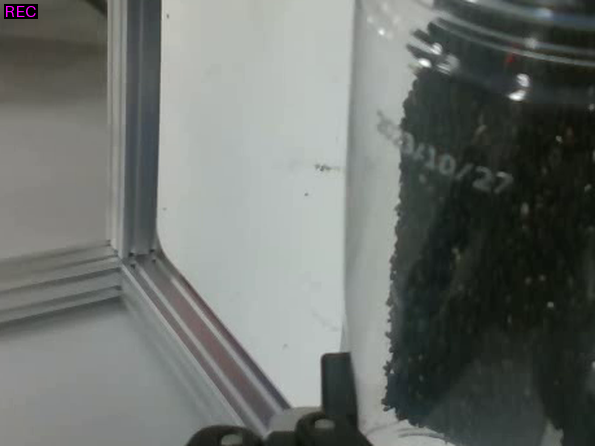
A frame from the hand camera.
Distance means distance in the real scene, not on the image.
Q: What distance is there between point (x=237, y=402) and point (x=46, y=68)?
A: 1.198m
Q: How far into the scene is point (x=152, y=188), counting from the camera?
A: 1.033m
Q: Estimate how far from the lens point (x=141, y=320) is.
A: 1.017m
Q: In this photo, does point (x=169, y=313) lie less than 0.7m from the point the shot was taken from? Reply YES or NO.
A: NO
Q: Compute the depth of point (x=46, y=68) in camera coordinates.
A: 1.798m
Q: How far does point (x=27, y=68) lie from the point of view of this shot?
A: 1.779m
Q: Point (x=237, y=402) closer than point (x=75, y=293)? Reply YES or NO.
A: YES
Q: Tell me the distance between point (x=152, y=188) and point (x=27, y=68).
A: 0.899m
